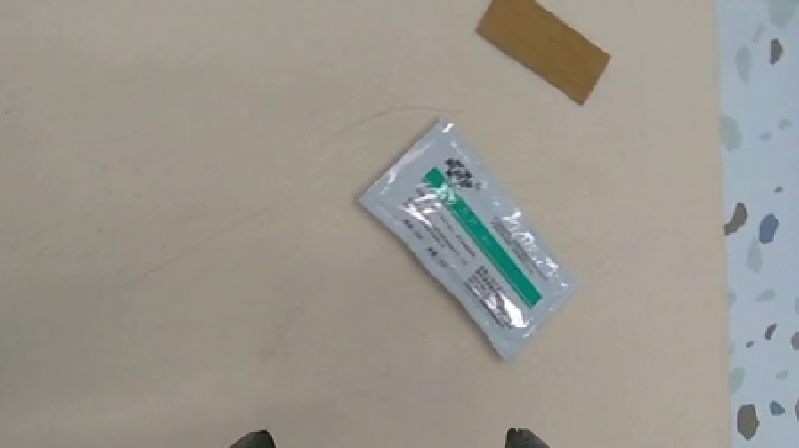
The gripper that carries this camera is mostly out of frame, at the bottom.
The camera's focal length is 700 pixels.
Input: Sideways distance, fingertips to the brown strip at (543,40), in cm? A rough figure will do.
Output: From here, 6 centimetres to the right.
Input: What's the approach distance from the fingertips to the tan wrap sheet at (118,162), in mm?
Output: Still 117 millimetres.
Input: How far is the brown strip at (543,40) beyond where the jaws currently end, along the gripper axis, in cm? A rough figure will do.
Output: 20 centimetres along the approach axis.
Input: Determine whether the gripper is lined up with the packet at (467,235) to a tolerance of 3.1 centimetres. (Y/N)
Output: N
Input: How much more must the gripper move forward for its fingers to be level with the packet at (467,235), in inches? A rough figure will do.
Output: 5 inches ahead.
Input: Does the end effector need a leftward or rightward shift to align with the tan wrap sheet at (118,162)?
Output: Left, as far as I can tell.
